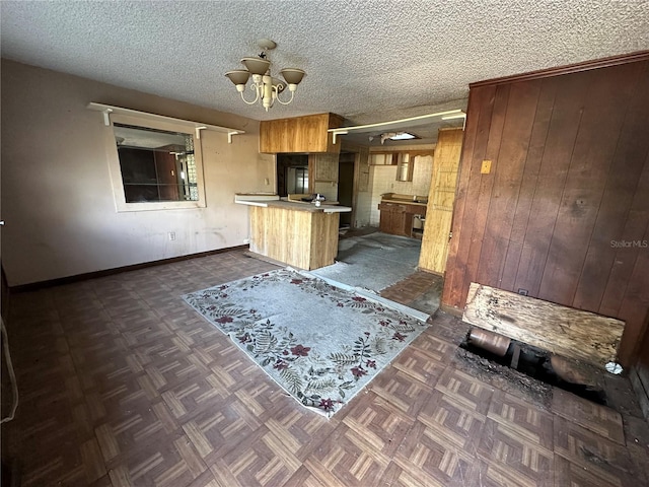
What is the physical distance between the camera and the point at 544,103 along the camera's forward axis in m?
2.07

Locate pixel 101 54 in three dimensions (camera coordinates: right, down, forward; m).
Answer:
(-1.91, -1.63, 2.25)

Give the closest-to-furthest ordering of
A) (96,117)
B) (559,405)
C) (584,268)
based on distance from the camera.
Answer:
(559,405) < (584,268) < (96,117)

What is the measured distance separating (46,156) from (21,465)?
2.97m

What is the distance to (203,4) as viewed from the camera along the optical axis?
1517 millimetres

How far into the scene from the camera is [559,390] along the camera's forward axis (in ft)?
5.86

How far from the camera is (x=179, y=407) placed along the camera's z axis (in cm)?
153

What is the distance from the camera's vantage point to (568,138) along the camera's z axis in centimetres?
201

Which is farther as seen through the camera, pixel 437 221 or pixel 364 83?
pixel 437 221

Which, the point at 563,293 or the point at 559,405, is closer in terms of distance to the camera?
the point at 559,405

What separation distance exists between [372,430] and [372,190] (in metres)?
6.51

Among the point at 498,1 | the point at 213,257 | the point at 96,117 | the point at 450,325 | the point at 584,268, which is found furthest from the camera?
the point at 213,257

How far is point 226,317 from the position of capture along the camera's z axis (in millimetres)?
2486

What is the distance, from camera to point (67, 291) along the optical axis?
2.90 m

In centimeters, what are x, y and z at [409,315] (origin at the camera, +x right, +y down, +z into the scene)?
(87, 73, 268)

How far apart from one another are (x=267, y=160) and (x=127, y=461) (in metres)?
4.44

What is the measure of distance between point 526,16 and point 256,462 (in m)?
2.75

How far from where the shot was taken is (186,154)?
3.87 metres

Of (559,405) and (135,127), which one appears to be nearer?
(559,405)

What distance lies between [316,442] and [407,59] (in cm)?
265

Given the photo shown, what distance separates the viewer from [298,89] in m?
2.88

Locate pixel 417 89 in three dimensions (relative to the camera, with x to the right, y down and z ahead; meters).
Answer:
(0.96, -1.58, 2.70)

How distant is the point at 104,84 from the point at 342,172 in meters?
5.36
